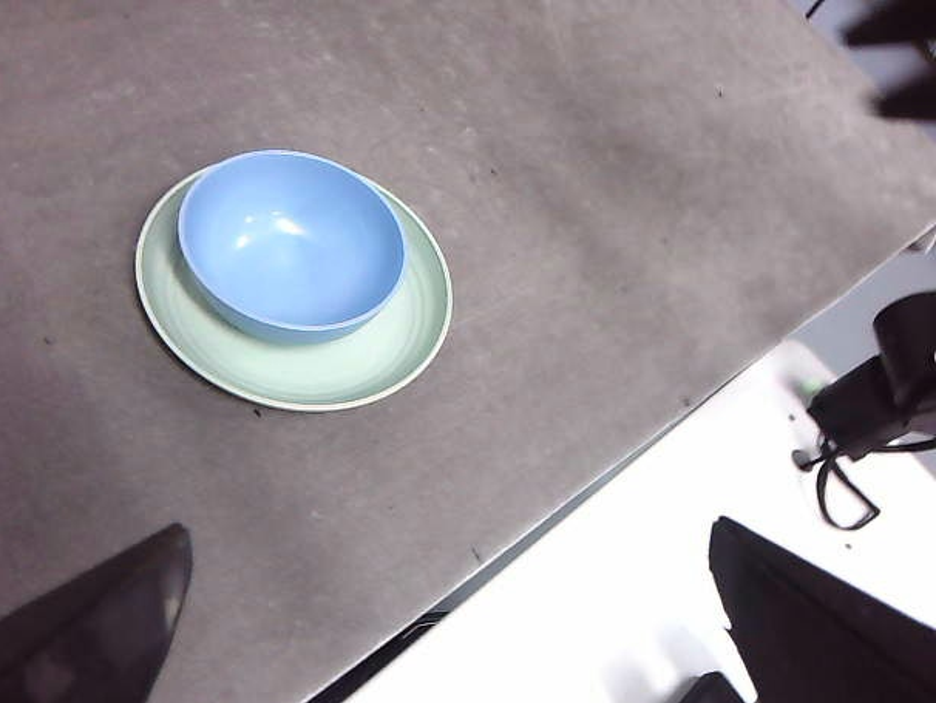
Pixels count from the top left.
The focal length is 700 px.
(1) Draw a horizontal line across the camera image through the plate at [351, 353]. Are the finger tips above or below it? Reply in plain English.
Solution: In the camera image, the finger tips are below the plate at [351, 353].
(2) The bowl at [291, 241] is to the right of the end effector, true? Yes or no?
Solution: No
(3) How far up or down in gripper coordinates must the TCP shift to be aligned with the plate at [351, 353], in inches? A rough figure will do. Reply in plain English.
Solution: It's 3 inches down in the gripper's frame.
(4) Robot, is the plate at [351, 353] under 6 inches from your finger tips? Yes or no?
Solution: No
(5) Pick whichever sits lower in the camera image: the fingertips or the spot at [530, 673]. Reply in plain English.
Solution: In the camera image, the spot at [530, 673] appears lower than the fingertips.
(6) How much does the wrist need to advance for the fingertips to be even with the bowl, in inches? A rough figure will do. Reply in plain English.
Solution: About 15 inches.
